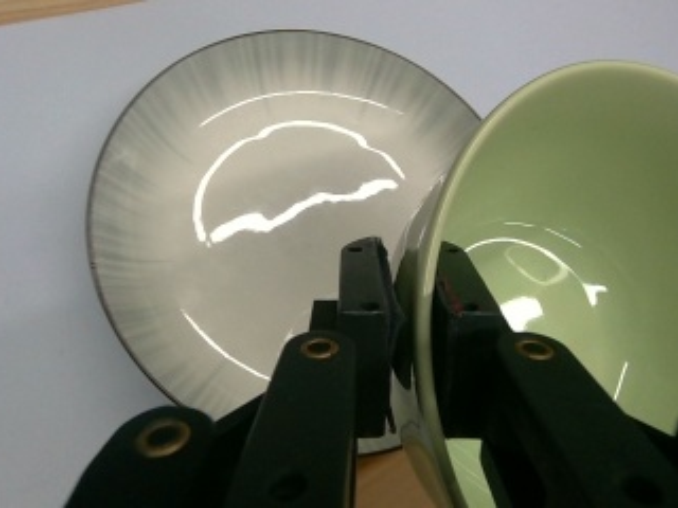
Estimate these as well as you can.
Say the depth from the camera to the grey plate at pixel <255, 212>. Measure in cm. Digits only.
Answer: 20.1
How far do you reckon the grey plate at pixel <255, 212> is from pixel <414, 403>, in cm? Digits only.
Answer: 13.8
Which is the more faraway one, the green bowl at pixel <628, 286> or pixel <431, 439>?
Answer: green bowl at pixel <628, 286>
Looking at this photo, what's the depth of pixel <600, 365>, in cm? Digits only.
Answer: 15.0
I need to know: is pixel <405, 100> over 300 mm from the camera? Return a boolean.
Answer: False
